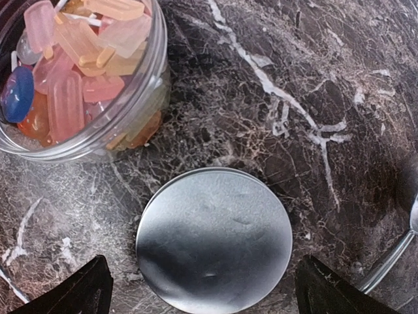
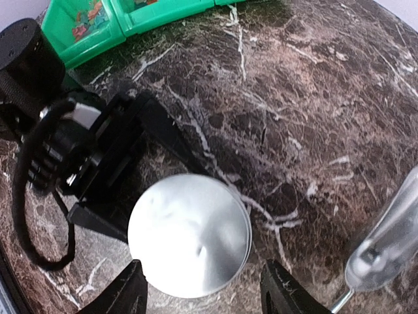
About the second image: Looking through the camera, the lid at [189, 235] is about 13.2 cm away.
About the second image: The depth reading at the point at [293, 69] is 22.1 cm.
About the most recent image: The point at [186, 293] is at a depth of 12.4 cm.
